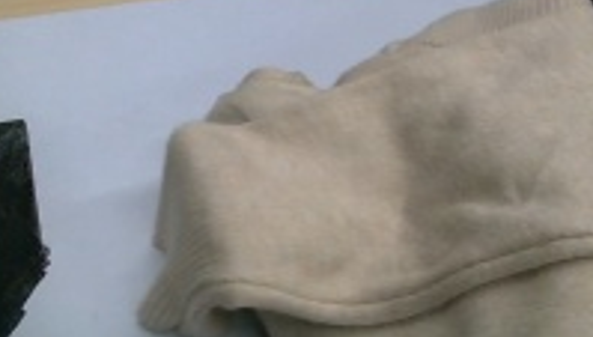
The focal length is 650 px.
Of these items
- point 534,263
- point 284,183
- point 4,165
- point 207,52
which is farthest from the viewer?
point 207,52

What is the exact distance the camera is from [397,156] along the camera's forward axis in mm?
277

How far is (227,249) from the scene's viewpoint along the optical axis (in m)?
0.240

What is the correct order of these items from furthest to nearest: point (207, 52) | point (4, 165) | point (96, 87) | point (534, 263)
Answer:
point (207, 52) > point (96, 87) > point (534, 263) > point (4, 165)

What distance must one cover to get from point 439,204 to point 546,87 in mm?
64

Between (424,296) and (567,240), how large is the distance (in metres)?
0.053

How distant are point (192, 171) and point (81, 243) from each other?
79 millimetres

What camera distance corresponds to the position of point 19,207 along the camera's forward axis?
8.7cm

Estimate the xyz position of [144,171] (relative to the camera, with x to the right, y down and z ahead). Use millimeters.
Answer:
(-81, 1, 349)

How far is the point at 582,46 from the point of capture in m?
0.271

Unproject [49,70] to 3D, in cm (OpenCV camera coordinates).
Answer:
(-14.9, -6.0, 38.8)

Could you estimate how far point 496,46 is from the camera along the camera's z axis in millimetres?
288

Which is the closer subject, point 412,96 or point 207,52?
point 412,96

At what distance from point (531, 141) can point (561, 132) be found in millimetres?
11

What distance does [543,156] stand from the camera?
0.745 ft

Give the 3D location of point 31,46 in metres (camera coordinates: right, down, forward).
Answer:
(-0.165, -0.076, 0.400)

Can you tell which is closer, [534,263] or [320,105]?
[534,263]

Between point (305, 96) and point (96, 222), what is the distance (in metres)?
0.119

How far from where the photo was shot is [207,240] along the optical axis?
0.247 metres

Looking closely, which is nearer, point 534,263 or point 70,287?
point 534,263

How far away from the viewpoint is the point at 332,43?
1.586 feet

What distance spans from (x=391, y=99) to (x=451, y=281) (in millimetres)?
97

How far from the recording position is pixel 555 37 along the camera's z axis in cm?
27.9
